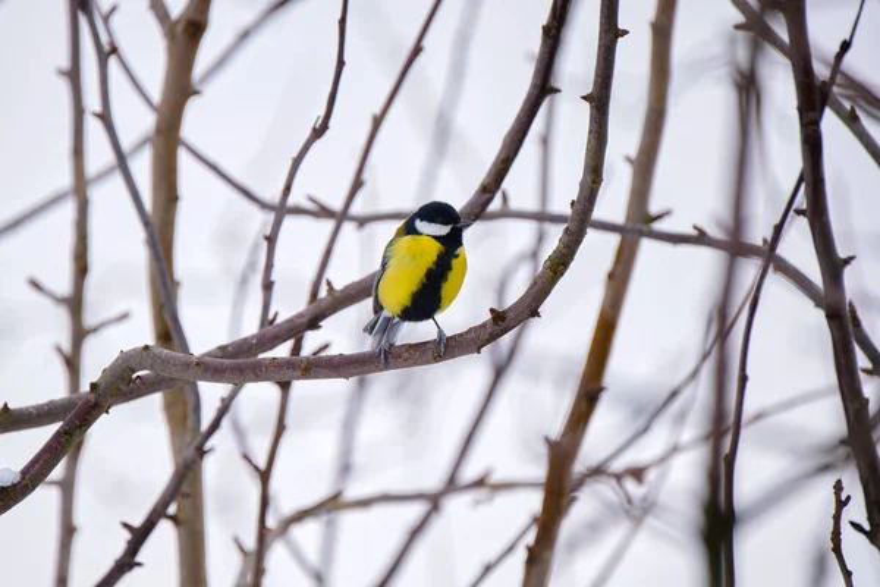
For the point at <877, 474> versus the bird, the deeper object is the bird.
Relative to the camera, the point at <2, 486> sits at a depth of 65.3 cm.
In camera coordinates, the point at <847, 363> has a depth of 55.2 cm.
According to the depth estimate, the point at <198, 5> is 86.8 cm from the camera.
